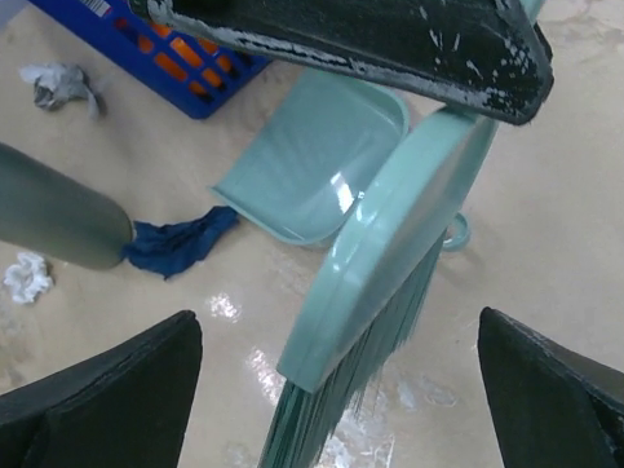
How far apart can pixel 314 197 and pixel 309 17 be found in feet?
0.951

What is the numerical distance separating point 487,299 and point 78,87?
419 millimetres

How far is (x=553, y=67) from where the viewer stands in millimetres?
375

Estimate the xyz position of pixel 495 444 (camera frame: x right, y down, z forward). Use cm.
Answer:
(11.8, 13.5, 31.3)

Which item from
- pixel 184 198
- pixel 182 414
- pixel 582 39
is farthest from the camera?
pixel 184 198

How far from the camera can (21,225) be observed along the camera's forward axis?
0.352 meters

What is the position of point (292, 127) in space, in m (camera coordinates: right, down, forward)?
(-0.015, -0.087, 0.422)

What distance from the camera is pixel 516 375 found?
0.113 metres

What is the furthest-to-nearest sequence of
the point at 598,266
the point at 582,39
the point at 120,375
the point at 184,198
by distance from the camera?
1. the point at 184,198
2. the point at 582,39
3. the point at 598,266
4. the point at 120,375

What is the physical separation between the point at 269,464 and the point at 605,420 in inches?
3.04

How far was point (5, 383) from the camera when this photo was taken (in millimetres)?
436

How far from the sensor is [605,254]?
32.7 centimetres

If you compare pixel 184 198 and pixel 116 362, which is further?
pixel 184 198

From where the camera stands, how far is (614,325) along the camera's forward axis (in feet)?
1.025

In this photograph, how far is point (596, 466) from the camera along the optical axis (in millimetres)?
77

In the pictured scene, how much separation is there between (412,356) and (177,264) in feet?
0.654

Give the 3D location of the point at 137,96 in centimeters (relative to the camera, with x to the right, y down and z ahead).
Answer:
(-16.0, -12.6, 48.4)

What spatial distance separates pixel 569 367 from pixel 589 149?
1.005 feet

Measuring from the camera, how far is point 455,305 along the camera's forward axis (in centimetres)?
34.6

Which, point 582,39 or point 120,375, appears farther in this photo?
point 582,39

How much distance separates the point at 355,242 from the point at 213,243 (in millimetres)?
325

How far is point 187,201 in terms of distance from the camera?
435mm

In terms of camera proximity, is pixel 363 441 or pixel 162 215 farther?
pixel 162 215
